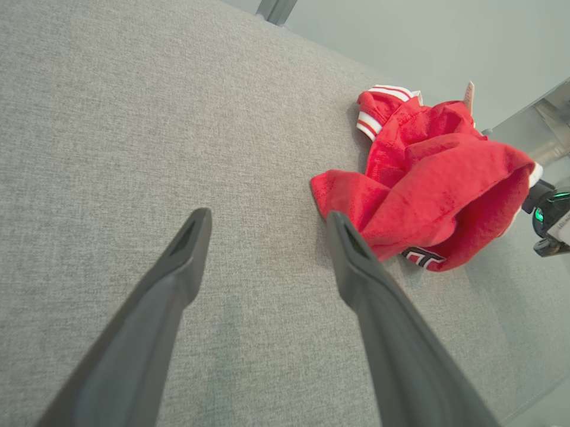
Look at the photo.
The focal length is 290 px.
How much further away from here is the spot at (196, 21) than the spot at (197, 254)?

About 17.1 cm

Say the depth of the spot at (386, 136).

About 26.6 cm

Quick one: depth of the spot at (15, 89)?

About 13.8 cm

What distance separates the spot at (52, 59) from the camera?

About 15.7 cm

